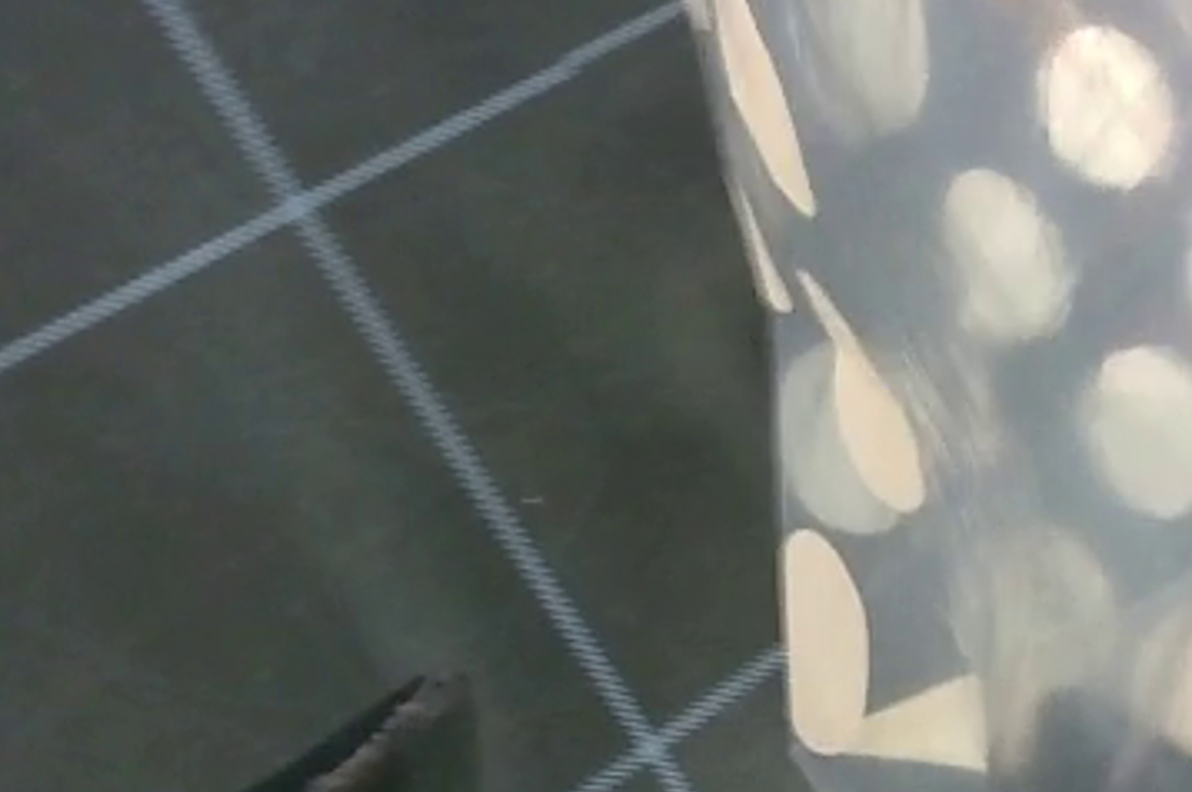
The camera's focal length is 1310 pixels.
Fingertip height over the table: 83 mm.
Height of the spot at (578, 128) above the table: 0 mm.
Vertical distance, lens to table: 224 mm.
